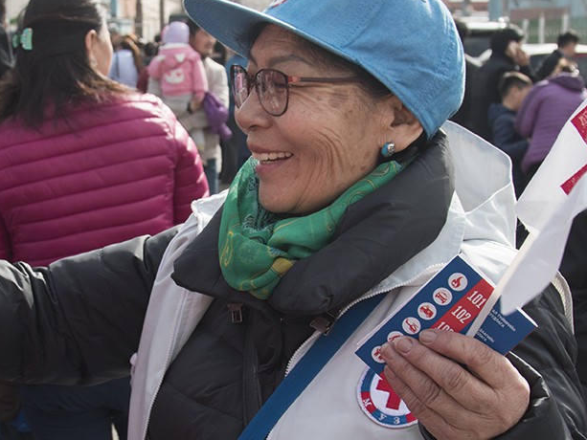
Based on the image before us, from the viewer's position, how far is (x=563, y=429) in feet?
5.25

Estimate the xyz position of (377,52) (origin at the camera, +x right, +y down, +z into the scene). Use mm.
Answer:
(148, -300, 1956)

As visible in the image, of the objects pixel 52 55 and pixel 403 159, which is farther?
pixel 52 55

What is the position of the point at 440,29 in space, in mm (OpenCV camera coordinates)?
(264, -348, 2013)

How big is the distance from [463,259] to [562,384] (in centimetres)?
32

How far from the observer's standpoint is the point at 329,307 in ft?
5.74

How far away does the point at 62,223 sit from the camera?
131 inches

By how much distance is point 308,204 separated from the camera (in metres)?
2.06

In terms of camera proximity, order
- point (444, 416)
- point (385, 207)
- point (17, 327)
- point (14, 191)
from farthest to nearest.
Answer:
point (14, 191) > point (17, 327) > point (385, 207) > point (444, 416)

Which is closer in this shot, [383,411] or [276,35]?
[383,411]

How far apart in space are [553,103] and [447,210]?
5498 millimetres

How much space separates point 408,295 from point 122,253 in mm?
789

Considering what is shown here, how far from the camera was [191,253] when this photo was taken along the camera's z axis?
2000mm

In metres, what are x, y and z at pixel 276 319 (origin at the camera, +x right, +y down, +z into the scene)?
(-0.03, 0.18, 1.91)

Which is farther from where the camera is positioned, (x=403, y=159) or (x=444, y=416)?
(x=403, y=159)

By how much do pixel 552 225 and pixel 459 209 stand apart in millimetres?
623

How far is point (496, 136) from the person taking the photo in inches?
351

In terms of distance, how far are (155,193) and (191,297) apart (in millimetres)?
1414

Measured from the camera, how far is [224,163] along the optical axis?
1253 cm

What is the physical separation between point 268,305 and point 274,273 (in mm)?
66

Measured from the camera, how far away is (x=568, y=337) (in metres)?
1.94

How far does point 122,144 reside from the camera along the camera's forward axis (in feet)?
11.0

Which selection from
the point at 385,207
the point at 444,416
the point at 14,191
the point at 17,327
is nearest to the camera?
the point at 444,416
